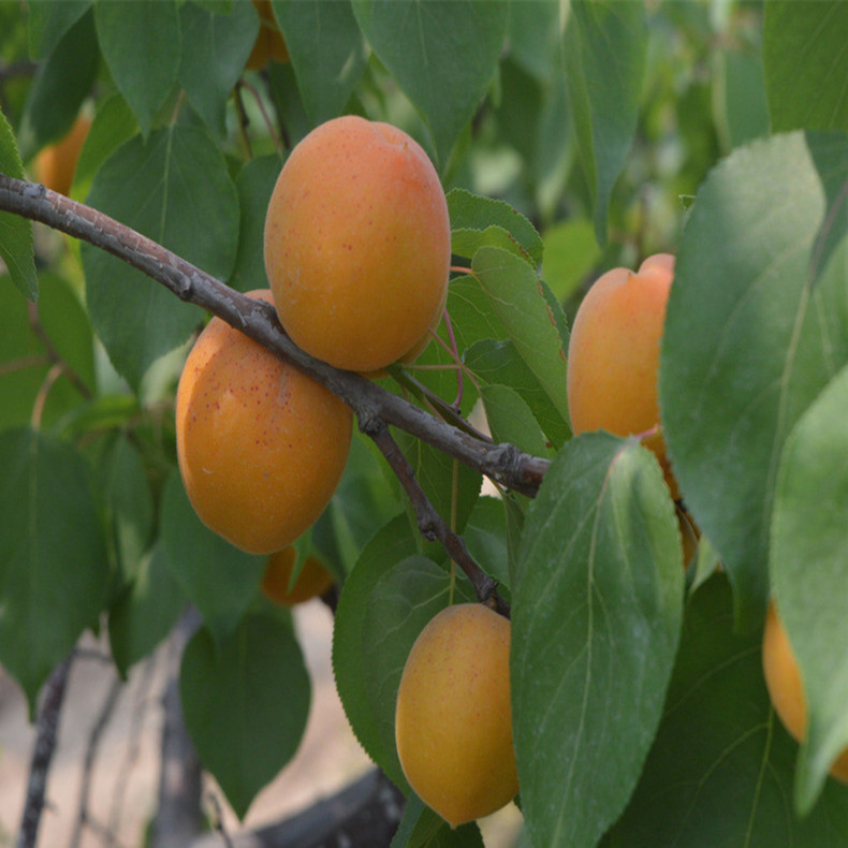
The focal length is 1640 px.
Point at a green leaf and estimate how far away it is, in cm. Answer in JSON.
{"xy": [356, 633], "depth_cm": 38.7}
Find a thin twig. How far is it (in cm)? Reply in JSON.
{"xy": [433, 515], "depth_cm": 33.8}
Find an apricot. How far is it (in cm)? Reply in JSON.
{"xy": [256, 440], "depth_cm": 33.6}
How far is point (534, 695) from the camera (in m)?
0.289
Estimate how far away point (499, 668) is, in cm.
32.2
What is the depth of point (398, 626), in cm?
35.9
